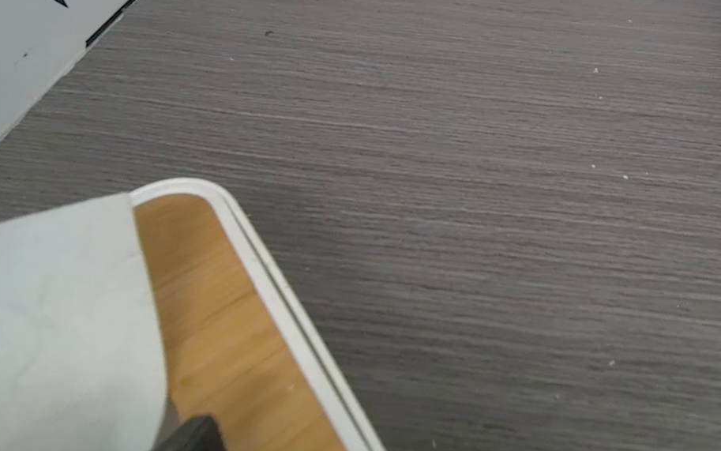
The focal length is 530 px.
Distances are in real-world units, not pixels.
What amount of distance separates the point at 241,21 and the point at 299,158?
0.12 m

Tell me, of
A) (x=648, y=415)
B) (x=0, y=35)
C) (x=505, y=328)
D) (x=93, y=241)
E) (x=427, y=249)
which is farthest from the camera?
(x=0, y=35)

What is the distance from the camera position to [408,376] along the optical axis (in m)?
0.19

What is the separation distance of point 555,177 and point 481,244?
0.05 meters

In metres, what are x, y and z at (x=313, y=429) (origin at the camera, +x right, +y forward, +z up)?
(-0.008, 0.121, -0.039)

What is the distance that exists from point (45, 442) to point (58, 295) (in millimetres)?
26

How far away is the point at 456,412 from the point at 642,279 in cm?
8.6

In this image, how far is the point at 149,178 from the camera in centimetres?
25.4

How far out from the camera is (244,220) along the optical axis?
0.510ft

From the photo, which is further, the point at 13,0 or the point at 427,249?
the point at 13,0

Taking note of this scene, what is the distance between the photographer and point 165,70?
297mm

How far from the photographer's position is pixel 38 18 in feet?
1.21

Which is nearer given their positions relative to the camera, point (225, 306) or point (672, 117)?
point (225, 306)

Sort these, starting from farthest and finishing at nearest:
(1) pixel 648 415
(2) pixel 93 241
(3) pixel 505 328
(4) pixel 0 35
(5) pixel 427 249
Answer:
(4) pixel 0 35
(5) pixel 427 249
(3) pixel 505 328
(1) pixel 648 415
(2) pixel 93 241

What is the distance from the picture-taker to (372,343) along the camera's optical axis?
195mm

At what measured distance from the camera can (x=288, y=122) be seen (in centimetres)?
26.6

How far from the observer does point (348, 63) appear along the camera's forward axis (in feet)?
0.94

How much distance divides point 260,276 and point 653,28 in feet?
0.88

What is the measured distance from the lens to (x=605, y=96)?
0.25 metres

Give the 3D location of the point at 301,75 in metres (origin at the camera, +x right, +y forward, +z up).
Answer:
(-0.029, 0.285, 0.075)

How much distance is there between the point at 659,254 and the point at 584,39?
5.55 inches

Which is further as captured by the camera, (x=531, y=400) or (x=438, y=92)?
(x=438, y=92)

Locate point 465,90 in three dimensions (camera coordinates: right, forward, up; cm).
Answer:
(5.6, 26.6, 6.6)
